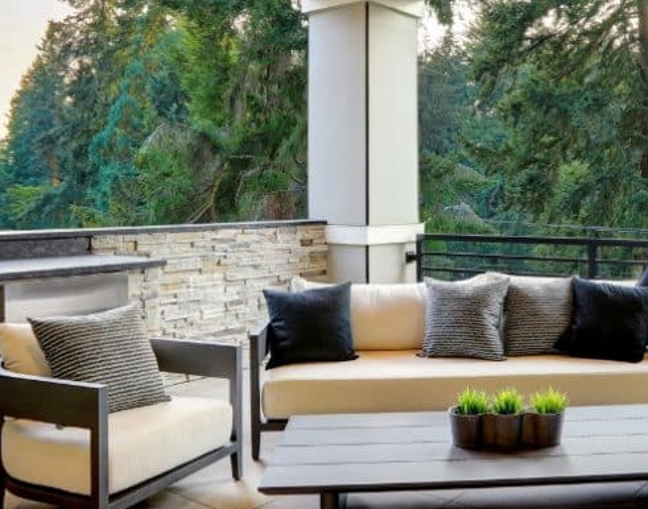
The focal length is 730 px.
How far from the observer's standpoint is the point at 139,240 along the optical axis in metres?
4.52

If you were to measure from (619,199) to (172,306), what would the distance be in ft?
19.2

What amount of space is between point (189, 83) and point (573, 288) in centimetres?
728

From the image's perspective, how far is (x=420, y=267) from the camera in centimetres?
577

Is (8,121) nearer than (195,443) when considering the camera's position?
No

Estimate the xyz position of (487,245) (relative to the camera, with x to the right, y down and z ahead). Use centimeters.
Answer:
(226, -12, 985)

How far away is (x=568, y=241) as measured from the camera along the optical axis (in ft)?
14.6

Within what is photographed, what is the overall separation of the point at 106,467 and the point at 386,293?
177 cm

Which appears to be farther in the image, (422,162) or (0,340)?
(422,162)

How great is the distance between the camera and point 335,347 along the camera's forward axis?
145 inches

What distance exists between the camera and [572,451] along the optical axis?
253 centimetres

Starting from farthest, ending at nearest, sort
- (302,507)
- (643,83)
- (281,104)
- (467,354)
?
(281,104) > (643,83) > (467,354) > (302,507)

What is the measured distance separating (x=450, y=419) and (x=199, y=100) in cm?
787

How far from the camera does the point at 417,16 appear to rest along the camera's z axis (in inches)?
223

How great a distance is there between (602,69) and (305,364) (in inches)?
254

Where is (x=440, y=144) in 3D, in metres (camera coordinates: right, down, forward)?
(1.55, -1.47, 9.50)

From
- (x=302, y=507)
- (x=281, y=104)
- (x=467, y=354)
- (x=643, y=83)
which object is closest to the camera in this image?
(x=302, y=507)

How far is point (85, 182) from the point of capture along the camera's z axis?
10.3m

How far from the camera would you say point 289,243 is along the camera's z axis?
5.40 m

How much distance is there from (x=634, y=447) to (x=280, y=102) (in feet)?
25.6

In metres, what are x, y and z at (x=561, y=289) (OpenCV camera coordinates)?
(1.26, 0.19, 3.76)

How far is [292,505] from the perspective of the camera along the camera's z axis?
303cm
